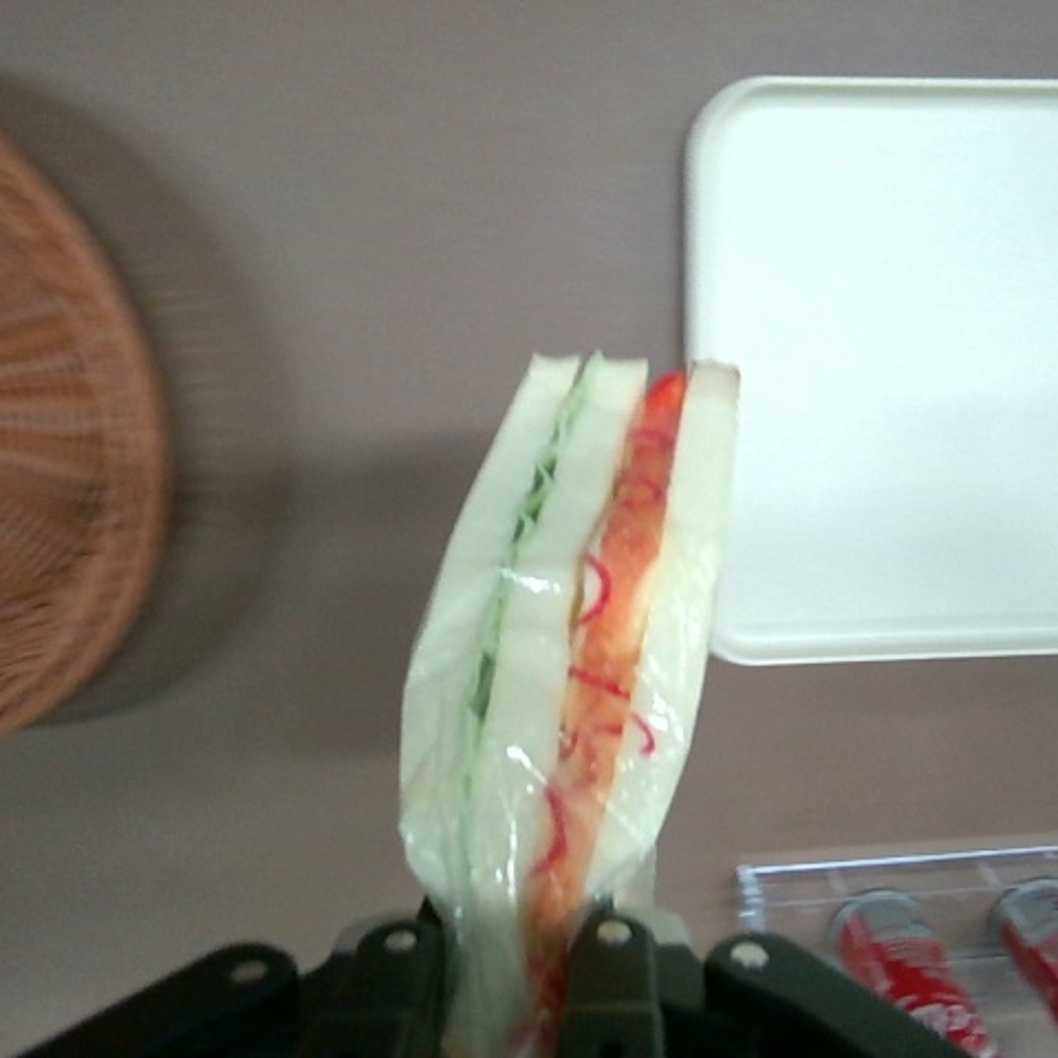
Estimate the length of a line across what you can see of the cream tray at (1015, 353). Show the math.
True size ≈ 27.4 cm
Edge pixels: (1015, 82), (1015, 653)
Size in the image = 653 - 82 = 571 px
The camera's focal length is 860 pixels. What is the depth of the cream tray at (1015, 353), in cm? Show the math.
Distance from the camera = focal length · true size / size in the image = 860 · 27.4 / 571 = 41.3 cm
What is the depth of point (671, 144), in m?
0.377
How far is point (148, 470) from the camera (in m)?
0.346
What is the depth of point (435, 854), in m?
0.125
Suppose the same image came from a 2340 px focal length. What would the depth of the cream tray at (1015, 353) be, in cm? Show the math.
Distance from the camera = focal length · true size / size in the image = 2340 · 27.4 / 571 = 112.3 cm
